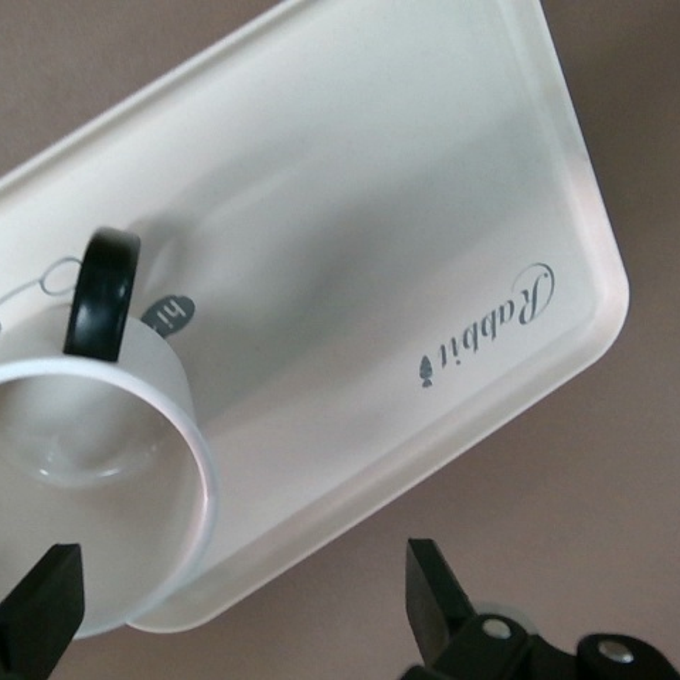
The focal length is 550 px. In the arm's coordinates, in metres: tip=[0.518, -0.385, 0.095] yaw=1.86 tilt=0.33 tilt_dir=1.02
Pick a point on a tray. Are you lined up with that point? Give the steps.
Tray: pixel (354, 187)
Spot straight below the gripper: (211, 412)
Gap right in the picture: about 0.069 m
Gap up in the picture: about 0.098 m
Picture right, in the arm's axes = (cos(yaw), sin(yaw)) = (cos(1.86), sin(1.86)) = (-0.285, 0.958)
Picture up, in the arm's axes = (-sin(yaw), cos(yaw)) = (-0.958, -0.285)
Move = gap right * picture right + gap up * picture up = 0.069 * (-0.285, 0.958) + 0.098 * (-0.958, -0.285) = (-0.114, 0.038) m
Goal = tip + move = (0.518, -0.385) + (-0.114, 0.038) = (0.404, -0.347) m
Length of the move = sqrt((-0.114)^2 + 0.038^2) = 0.120 m
Lined up (within 0.02 m)? 0.120 >= 0.02, so no
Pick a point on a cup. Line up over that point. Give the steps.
Cup: pixel (74, 445)
Spot straight below the gripper: (211, 412)
Gap right in the picture: about -0.063 m
Gap up in the picture: about -0.007 m
Picture right, in the arm's axes = (cos(yaw), sin(yaw)) = (cos(1.86), sin(1.86)) = (-0.285, 0.958)
Picture up, in the arm's axes = (-sin(yaw), cos(yaw)) = (-0.958, -0.285)
Move = gap right * picture right + gap up * picture up = -0.063 * (-0.285, 0.958) + (-0.007) * (-0.958, -0.285) = (0.025, -0.058) m
Goal = tip + move = (0.518, -0.385) + (0.025, -0.058) = (0.543, -0.443) m
Length of the move = sqrt(0.025^2 + (-0.058)^2) = 0.063 m
Lined up before moving (within 0.02 m)? 0.063 >= 0.02, so no
